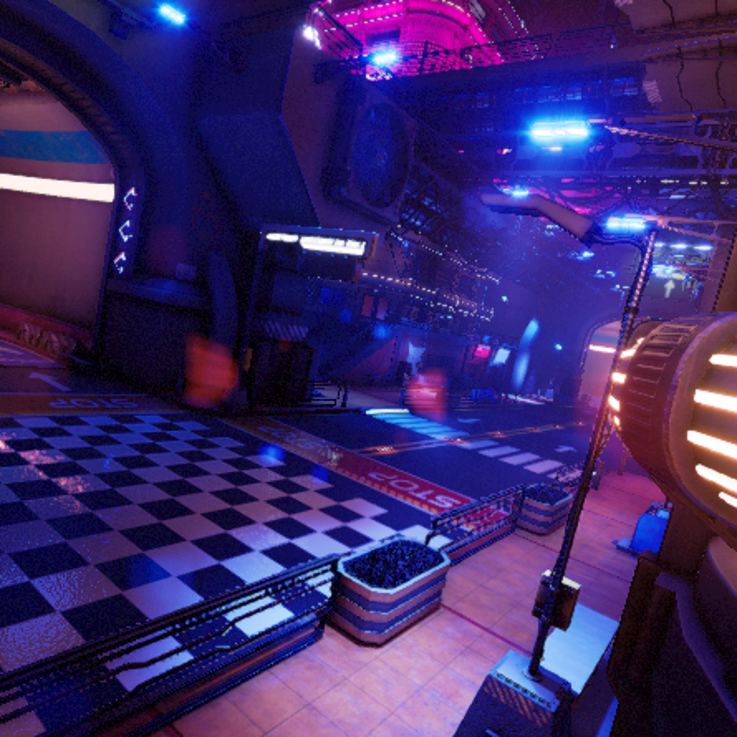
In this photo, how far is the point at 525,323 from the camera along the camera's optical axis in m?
65.2

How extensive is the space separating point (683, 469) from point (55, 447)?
1385cm

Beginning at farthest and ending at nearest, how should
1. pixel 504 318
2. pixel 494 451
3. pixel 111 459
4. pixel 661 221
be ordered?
pixel 504 318
pixel 494 451
pixel 111 459
pixel 661 221

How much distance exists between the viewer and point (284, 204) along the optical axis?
20906 millimetres

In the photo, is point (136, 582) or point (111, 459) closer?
point (136, 582)

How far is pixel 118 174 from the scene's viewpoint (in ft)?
76.6

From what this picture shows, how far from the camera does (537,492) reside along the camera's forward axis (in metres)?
14.4

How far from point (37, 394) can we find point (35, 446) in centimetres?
552

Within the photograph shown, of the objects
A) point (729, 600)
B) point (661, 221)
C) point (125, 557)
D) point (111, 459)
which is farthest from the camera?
point (111, 459)

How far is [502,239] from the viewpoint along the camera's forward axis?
37.8 metres

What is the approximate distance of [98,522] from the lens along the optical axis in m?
9.42

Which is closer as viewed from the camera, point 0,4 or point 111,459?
point 111,459

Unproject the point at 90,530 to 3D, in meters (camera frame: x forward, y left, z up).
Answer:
(9.05, 4.97, -2.90)

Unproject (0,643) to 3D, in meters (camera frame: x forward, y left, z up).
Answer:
(5.96, 4.40, -3.29)

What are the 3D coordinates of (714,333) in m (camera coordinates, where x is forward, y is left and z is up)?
(2.25, -1.40, 0.14)

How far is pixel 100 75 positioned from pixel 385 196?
11622 mm

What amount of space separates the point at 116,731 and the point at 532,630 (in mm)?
6526

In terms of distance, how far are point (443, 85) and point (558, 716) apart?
3270 cm

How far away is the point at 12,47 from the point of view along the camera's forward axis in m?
17.8

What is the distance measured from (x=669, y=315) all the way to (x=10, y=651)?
6578 cm

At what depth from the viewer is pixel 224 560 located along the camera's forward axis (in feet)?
29.9

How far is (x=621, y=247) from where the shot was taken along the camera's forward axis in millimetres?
60232

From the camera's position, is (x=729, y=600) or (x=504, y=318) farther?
(x=504, y=318)
